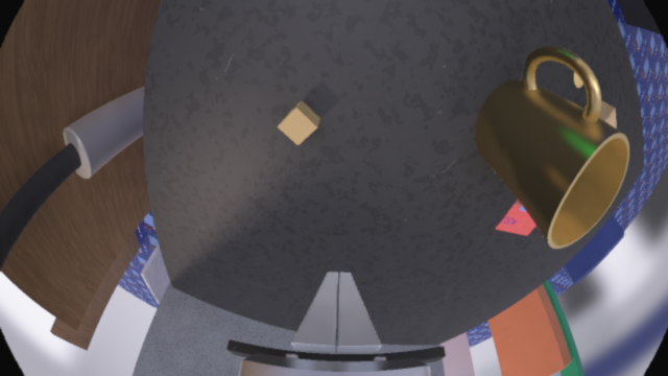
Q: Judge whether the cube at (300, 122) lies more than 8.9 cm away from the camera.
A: Yes.
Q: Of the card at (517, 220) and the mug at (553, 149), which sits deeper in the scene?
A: The card.
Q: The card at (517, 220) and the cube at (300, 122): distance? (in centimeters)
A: 29.1 cm.
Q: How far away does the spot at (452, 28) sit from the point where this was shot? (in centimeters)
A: 11.9 cm.
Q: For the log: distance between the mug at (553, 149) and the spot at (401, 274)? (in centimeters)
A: 25.7 cm.
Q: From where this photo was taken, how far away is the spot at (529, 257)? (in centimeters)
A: 28.1 cm.
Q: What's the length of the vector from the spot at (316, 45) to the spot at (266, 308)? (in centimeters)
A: 44.4 cm.
